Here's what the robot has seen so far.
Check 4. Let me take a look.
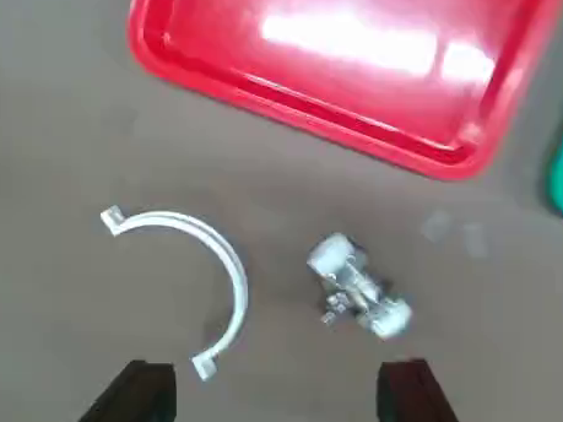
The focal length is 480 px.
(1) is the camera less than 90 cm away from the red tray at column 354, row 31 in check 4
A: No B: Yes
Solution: B
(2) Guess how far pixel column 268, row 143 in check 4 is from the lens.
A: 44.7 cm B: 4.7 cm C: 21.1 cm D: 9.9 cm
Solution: A
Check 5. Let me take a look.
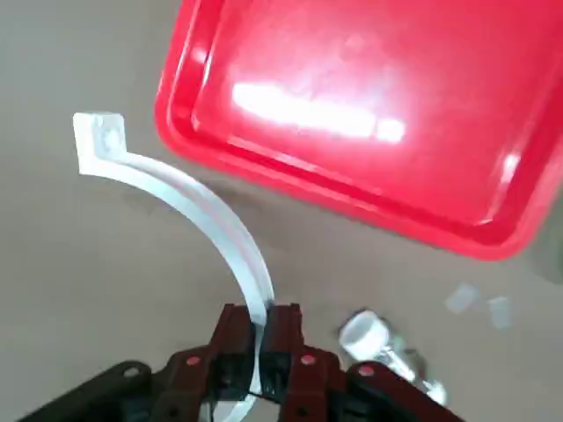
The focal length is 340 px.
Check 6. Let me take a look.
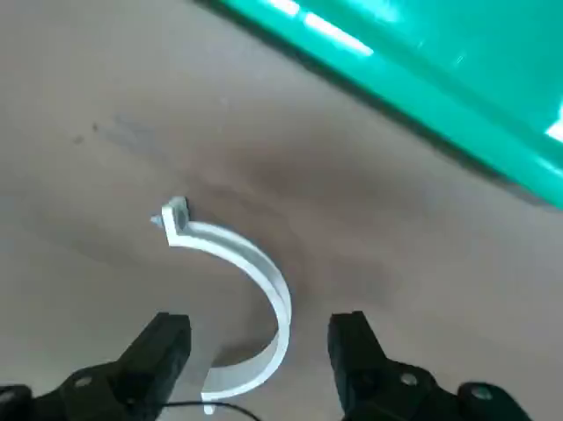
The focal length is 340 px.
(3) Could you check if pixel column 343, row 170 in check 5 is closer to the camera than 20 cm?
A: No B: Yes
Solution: A
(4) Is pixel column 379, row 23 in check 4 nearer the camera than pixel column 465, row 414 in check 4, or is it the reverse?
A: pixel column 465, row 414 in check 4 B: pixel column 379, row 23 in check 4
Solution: B
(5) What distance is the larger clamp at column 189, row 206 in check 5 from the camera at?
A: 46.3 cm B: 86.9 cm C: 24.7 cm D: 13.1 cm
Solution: D
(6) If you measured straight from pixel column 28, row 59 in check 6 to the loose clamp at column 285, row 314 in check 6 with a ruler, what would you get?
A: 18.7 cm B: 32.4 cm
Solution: A
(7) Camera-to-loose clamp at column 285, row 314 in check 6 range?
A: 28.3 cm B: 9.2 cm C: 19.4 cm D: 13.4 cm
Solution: C
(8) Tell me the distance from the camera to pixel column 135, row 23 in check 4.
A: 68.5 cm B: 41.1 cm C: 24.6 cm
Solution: B
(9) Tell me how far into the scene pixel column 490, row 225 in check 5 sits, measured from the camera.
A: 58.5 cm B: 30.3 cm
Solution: B
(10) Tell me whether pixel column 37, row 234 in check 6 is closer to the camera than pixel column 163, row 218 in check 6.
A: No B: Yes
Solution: A
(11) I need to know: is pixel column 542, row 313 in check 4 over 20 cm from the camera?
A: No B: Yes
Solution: B
